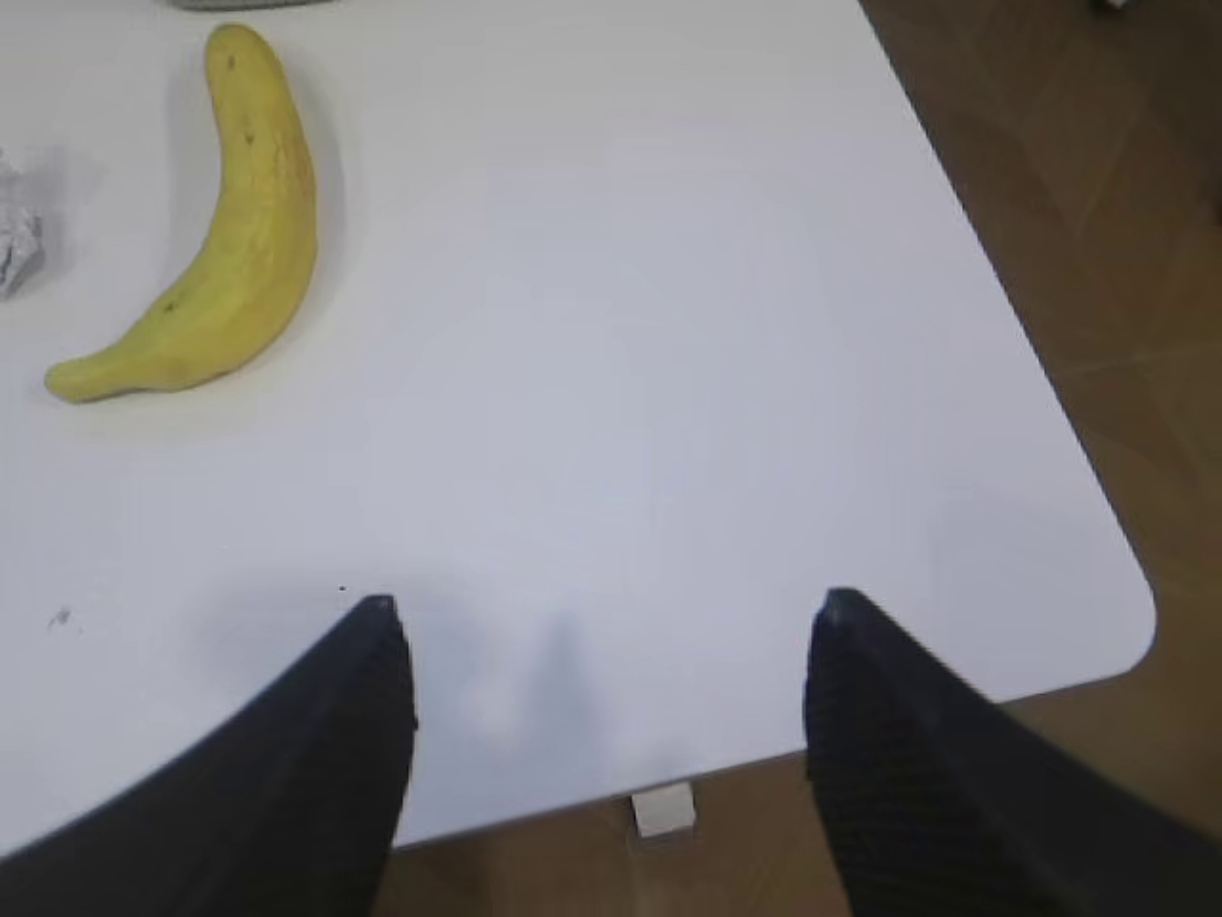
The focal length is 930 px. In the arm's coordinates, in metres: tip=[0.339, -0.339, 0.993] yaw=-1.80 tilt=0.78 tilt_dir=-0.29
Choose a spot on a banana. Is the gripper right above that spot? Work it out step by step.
Banana: pixel (231, 304)
Where the gripper would land: (558, 714)
Gap right in the picture: about -0.121 m
Gap up in the picture: about 0.145 m
Picture right, in the arm's axes = (cos(yaw), sin(yaw)) = (cos(-1.80), sin(-1.80)) = (-0.227, -0.974)
Picture up, in the arm's axes = (-sin(yaw), cos(yaw)) = (0.974, -0.227)
Move = gap right * picture right + gap up * picture up = -0.121 * (-0.227, -0.974) + 0.145 * (0.974, -0.227) = (0.169, 0.085) m
Goal = tip + move = (0.339, -0.339) + (0.169, 0.085) = (0.508, -0.254) m
Length of the move = sqrt(0.169^2 + 0.085^2) = 0.189 m
Lined up (within 0.02 m)? 0.189 >= 0.02, so no
